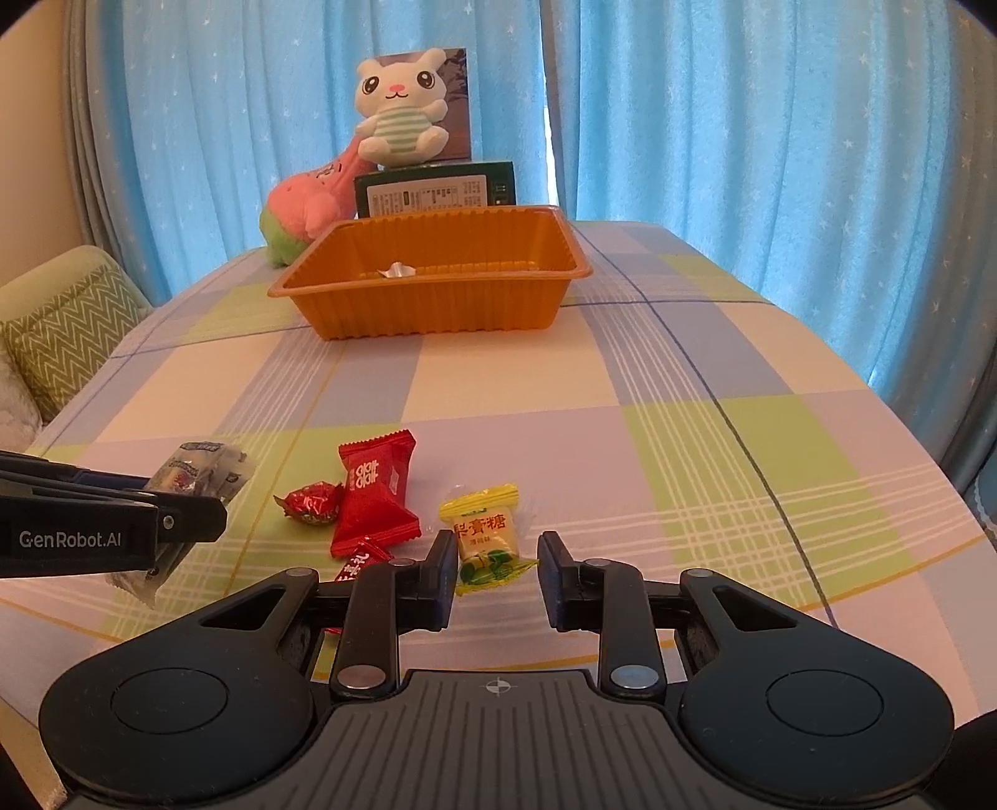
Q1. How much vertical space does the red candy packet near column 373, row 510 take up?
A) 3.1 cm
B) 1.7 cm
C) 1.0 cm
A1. A)

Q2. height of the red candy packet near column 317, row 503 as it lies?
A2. 2.0 cm

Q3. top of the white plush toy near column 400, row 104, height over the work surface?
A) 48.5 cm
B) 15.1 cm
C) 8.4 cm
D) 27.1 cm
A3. D)

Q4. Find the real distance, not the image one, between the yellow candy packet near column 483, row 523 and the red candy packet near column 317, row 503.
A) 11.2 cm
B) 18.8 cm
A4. A)

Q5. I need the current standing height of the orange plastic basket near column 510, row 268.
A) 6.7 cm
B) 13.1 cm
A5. A)

